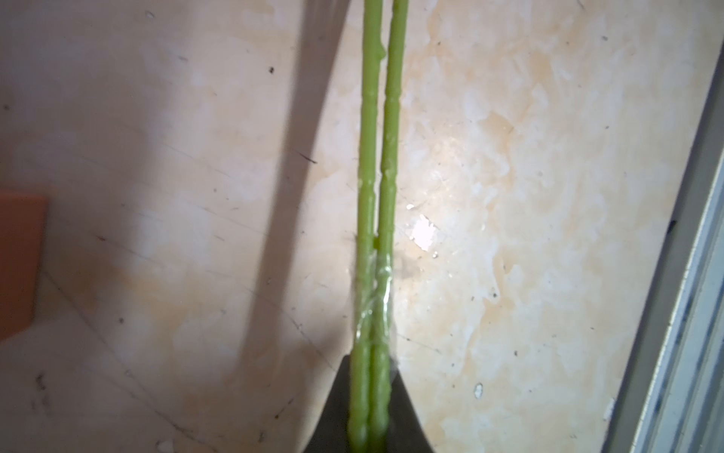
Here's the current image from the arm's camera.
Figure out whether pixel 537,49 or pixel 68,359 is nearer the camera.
pixel 68,359
